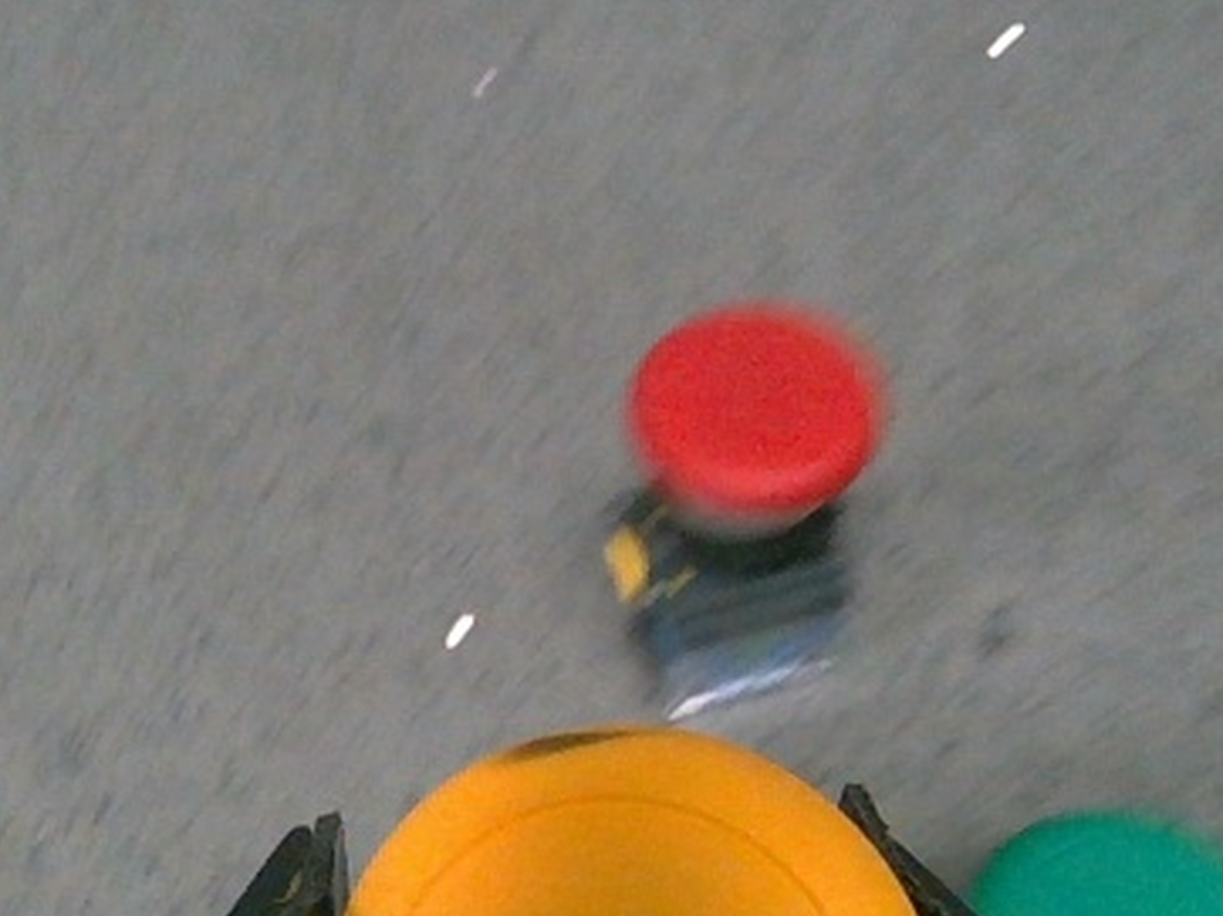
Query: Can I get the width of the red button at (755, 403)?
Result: Best guess: 1.4 in.
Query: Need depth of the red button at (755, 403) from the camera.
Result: About 7.9 in from the camera.
